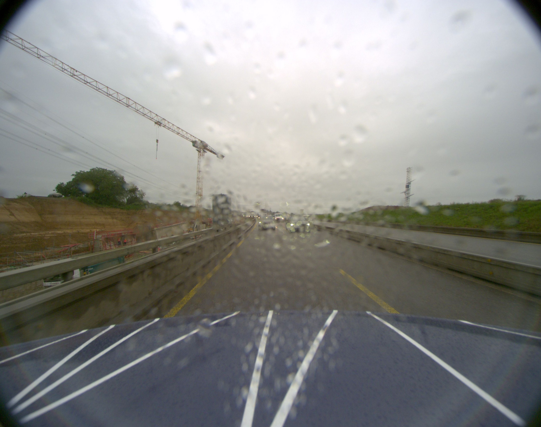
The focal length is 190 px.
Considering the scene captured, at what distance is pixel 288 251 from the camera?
846 cm

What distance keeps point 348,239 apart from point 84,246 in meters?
57.7

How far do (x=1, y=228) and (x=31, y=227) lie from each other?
496 cm

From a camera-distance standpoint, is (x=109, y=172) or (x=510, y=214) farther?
(x=109, y=172)

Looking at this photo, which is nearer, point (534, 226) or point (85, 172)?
point (534, 226)

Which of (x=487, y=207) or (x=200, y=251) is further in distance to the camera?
(x=487, y=207)

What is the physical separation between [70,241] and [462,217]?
73368 mm

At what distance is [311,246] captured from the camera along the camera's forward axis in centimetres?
941

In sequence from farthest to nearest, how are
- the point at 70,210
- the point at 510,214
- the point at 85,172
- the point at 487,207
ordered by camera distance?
the point at 85,172 > the point at 70,210 > the point at 487,207 > the point at 510,214

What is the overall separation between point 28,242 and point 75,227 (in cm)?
1820

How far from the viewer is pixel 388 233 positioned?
570 inches

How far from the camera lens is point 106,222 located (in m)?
62.9

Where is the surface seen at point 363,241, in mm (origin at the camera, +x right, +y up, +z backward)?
(4502, -1283, -9255)

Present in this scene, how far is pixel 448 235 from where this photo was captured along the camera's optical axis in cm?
1270

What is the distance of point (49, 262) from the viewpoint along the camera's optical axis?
2910cm

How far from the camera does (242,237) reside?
13.8m

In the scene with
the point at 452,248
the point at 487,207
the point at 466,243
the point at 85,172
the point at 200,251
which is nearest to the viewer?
the point at 200,251

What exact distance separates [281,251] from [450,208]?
25.2m

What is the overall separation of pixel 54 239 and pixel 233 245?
191ft

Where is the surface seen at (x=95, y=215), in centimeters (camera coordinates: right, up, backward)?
(-5771, -1, -6235)

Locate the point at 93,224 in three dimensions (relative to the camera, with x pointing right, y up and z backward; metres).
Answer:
(-56.14, -2.80, -59.97)

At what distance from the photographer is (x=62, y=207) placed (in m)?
57.9

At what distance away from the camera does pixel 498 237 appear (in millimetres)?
9984
